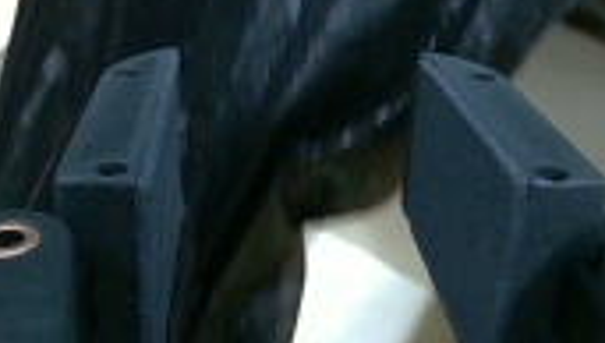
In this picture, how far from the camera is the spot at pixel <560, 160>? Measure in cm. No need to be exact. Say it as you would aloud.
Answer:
eight centimetres
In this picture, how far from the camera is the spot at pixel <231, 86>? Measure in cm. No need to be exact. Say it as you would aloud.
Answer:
fourteen centimetres
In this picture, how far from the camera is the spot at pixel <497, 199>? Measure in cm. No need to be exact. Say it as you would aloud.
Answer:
eight centimetres
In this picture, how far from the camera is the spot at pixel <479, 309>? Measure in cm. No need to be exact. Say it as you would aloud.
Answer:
eight centimetres
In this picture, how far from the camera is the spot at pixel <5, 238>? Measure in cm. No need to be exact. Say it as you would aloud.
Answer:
seven centimetres
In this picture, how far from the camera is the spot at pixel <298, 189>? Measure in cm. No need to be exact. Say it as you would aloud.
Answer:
fourteen centimetres
